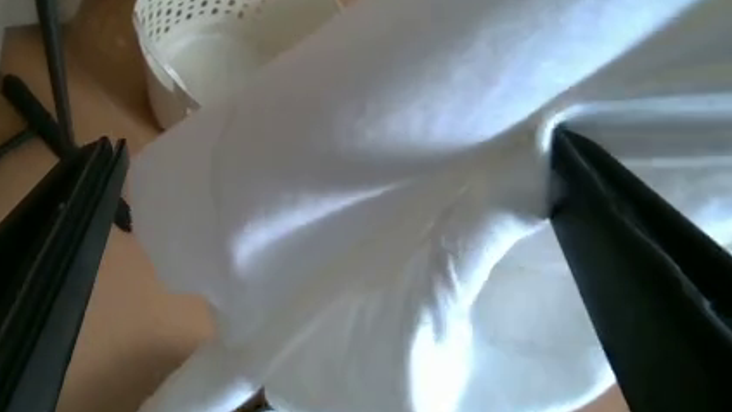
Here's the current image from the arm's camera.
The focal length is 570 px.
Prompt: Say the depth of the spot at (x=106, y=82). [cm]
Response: The camera is 113.1 centimetres from the spot at (x=106, y=82).

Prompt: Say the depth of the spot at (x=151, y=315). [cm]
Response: The camera is 106.6 centimetres from the spot at (x=151, y=315).

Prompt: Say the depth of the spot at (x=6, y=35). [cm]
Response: The camera is 105.6 centimetres from the spot at (x=6, y=35).

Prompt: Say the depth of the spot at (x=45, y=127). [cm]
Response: The camera is 103.1 centimetres from the spot at (x=45, y=127).

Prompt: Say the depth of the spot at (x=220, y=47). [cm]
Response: The camera is 124.2 centimetres from the spot at (x=220, y=47).

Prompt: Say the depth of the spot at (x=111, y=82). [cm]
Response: The camera is 113.6 centimetres from the spot at (x=111, y=82).

